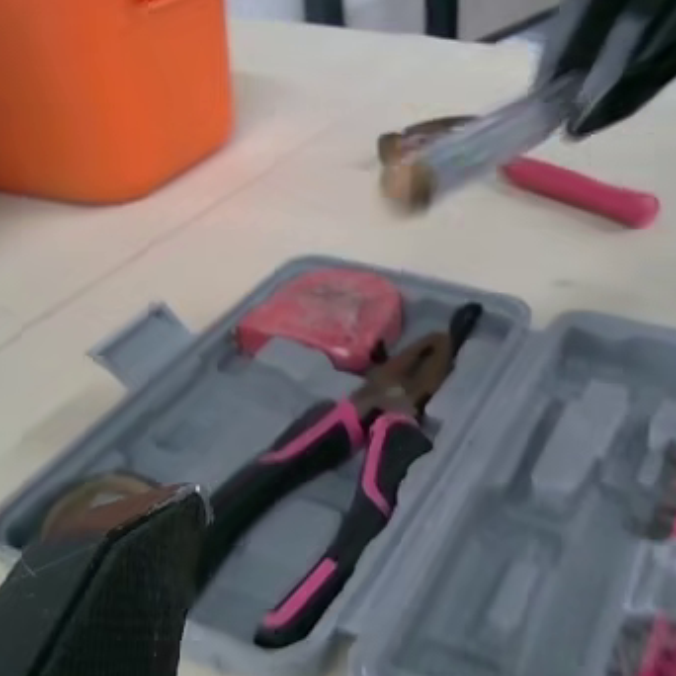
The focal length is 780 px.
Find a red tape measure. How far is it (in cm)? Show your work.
Position in the image: (325, 309)
Opposite edges: (262, 304), (400, 330)
Span in pixels = √((400 - 262)² + (330 - 304)²) = 140 px
Actual span ≈ 6.0 cm
Distance from the camera = focal length × actual span / span in pixels = 780 × 6.0 / 140 = 33.4 cm
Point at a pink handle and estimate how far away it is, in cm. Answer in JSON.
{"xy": [584, 194], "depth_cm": 43.8}
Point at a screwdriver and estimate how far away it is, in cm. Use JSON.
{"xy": [473, 135], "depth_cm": 18.8}
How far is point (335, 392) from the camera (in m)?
0.301
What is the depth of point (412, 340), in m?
0.335
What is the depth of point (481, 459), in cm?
25.7
